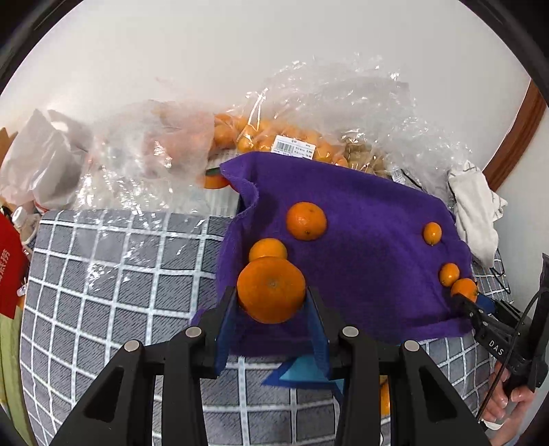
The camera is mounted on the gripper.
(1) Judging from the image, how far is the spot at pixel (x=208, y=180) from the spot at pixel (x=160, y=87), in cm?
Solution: I'd say 21.9 cm.
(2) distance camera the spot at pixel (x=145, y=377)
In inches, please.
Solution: 2.2 in or so.
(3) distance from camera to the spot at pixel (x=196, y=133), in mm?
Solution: Somewhere near 227 mm.
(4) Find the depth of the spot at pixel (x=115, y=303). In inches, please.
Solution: That's 6.0 in.
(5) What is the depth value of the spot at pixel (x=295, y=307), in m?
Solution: Approximately 0.109 m.
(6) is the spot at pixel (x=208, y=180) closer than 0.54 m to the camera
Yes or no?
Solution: yes
